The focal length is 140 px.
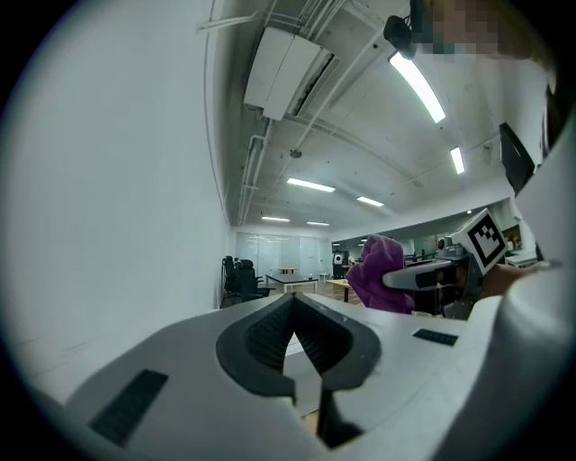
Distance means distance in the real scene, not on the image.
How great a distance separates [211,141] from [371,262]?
57.40 inches

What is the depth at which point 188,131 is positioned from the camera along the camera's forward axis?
1.841 feet

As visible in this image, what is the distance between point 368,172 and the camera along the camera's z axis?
3419 mm

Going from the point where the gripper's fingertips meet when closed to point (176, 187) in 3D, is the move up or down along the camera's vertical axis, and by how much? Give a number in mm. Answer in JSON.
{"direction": "up", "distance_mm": 276}

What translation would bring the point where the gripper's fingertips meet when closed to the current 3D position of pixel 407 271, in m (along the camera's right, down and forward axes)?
(0.151, 0.005, 0.035)

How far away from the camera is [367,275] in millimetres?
180

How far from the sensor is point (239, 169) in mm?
3334

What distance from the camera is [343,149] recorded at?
270.2 cm

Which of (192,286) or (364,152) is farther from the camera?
(364,152)

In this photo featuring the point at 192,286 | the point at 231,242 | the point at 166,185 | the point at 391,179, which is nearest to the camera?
the point at 166,185

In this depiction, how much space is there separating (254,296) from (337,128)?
311.7 centimetres

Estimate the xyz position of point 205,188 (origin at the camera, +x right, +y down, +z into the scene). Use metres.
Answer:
(-0.849, -0.404, 1.213)

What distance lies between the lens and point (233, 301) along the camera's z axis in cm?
338.1

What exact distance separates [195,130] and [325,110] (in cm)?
210.3

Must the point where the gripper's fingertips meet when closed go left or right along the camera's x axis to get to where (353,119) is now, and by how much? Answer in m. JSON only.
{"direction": "right", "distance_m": 1.099}

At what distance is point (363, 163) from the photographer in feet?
10.16

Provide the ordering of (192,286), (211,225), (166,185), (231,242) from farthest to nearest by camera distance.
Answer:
(231,242), (211,225), (192,286), (166,185)

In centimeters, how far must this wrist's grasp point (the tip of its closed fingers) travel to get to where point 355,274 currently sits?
13.0

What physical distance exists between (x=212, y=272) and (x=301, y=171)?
10.854 ft

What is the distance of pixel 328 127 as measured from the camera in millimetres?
1924

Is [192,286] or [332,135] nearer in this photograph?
[192,286]

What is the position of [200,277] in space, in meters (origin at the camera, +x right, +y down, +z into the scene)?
(-0.939, 0.518, 1.228)

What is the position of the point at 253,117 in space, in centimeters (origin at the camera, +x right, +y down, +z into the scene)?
(-64.2, -196.3, 195.7)

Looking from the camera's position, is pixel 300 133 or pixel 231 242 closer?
pixel 300 133

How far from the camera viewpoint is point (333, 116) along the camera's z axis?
1.88 m

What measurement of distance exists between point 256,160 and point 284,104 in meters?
1.24

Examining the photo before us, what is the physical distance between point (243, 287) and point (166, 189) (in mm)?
2095
